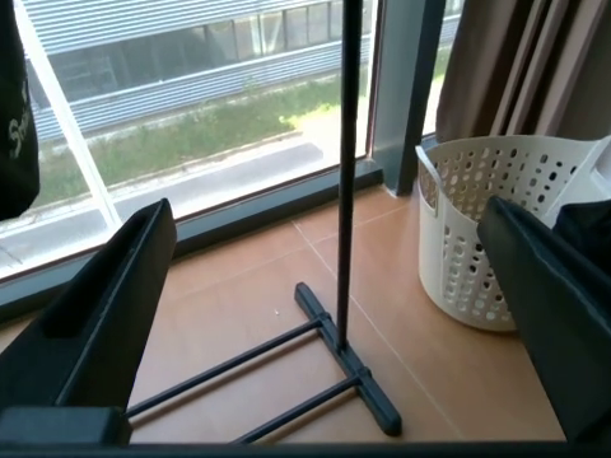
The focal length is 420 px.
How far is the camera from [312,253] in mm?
1197

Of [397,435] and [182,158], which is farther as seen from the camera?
[182,158]

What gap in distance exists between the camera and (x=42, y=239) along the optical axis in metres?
1.220

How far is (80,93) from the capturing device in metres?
1.051

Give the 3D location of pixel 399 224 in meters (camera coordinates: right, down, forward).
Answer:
(0.279, -0.014, 1.248)

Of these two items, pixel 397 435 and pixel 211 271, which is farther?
pixel 211 271

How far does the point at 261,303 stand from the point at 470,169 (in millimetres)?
630

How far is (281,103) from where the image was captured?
1304 millimetres

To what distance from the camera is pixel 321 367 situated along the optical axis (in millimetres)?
938

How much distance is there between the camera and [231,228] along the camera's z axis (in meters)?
1.252

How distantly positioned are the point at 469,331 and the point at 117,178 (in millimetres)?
1074

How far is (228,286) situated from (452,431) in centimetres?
63.6

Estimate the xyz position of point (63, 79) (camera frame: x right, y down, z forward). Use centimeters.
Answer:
(-60.4, -37.3, 101.1)

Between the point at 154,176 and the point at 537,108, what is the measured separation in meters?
1.146

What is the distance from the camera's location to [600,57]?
3.611ft

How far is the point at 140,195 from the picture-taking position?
128.5 centimetres

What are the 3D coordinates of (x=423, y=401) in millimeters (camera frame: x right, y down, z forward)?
(249, 365, 876)

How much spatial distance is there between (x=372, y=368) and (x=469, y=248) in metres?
0.343

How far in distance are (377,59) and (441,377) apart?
2.900ft

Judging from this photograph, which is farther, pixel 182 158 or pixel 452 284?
pixel 182 158

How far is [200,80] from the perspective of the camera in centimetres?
115.4
